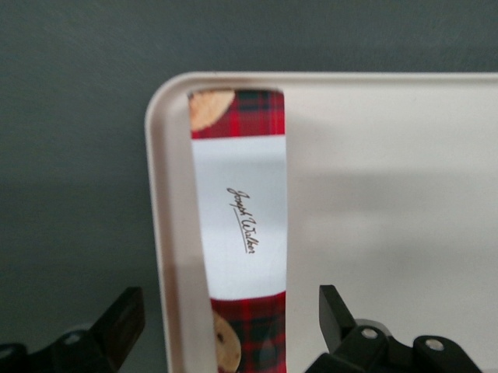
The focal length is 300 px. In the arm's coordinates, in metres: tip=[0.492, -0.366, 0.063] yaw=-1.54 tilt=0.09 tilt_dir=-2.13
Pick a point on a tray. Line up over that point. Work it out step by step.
Tray: pixel (388, 195)
Where the gripper would land: (228, 279)
Gap right in the image ≈ 0.115 m
Gap up in the image ≈ 0.035 m
Image right, in the arm's axes = (cos(yaw), sin(yaw)) = (cos(-1.54), sin(-1.54)) = (0.031, -1.000)
Image up, in the arm's axes = (-sin(yaw), cos(yaw)) = (1.000, 0.031)
Move = gap right · image right + gap up · image up = 0.115 · (0.031, -1.000) + 0.035 · (1.000, 0.031) = (0.039, -0.114) m
Target = tip + move = (0.492, -0.366) + (0.039, -0.114) = (0.531, -0.480) m
Length of the move = √(0.039² + (-0.114)²) = 0.120 m
Lined up already (within 0.02 m)? 0.120 ≥ 0.02, so no
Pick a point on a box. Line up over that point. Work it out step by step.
Box: pixel (242, 210)
Where the gripper would land: (228, 279)
Gap right in the image ≈ 0.008 m
Gap up in the image ≈ 0.041 m
Image right, in the arm's axes = (cos(yaw), sin(yaw)) = (cos(-1.54), sin(-1.54)) = (0.031, -1.000)
Image up, in the arm's axes = (-sin(yaw), cos(yaw)) = (1.000, 0.031)
Move = gap right · image right + gap up · image up = 0.008 · (0.031, -1.000) + 0.041 · (1.000, 0.031) = (0.041, -0.007) m
Target = tip + move = (0.492, -0.366) + (0.041, -0.007) = (0.533, -0.373) m
Length of the move = √(0.041² + (-0.007)²) = 0.042 m
Lined up already (within 0.02 m)? 0.042 ≥ 0.02, so no
